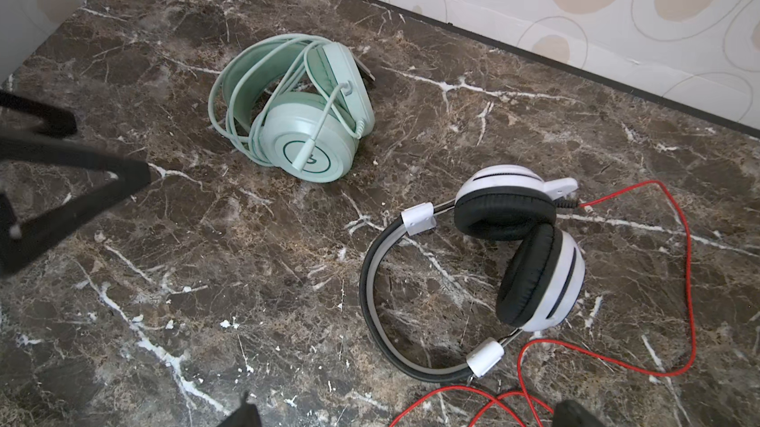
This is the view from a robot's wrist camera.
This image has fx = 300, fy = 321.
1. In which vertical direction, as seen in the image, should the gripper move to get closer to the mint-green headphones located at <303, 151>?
up
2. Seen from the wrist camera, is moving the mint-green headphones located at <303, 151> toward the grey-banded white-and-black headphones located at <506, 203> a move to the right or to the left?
right
